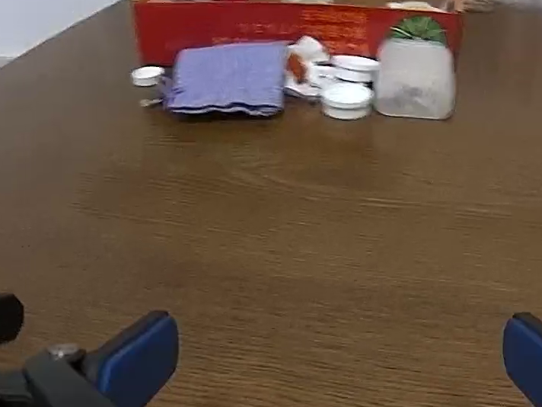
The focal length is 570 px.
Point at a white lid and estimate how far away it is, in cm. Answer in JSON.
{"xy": [339, 94], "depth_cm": 46.7}
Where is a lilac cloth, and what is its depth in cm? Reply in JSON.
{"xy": [225, 77], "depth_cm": 46.7}
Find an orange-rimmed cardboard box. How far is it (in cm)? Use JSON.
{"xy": [179, 14], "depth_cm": 53.1}
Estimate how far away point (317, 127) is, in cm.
45.1
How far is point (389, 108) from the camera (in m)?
0.467
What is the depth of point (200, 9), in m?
0.524
